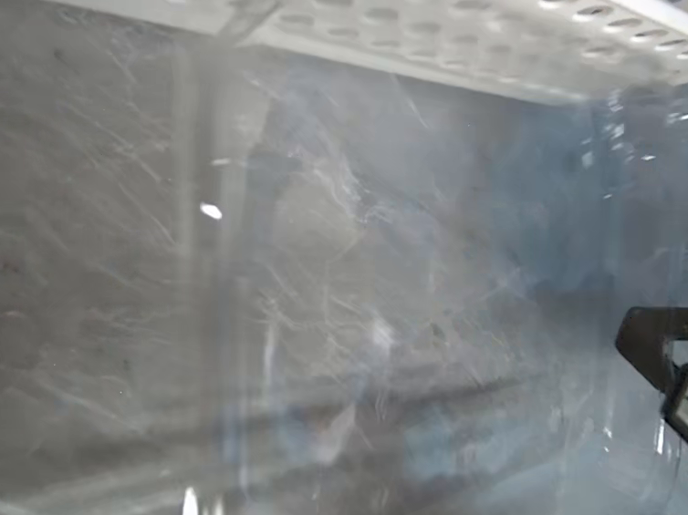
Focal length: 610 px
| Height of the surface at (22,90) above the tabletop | 0 centimetres |
